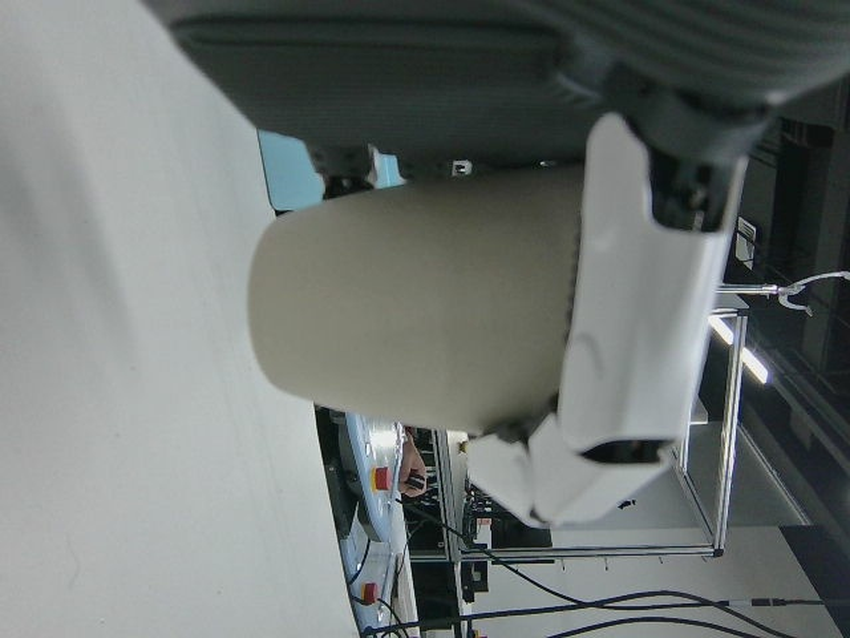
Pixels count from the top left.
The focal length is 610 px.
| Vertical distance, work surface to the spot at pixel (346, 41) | 176 millimeters |
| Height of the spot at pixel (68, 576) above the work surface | 0 millimeters |
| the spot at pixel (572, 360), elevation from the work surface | 201 millimeters |
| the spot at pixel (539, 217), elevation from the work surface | 199 millimeters |
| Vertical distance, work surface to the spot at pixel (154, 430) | 0 millimeters |
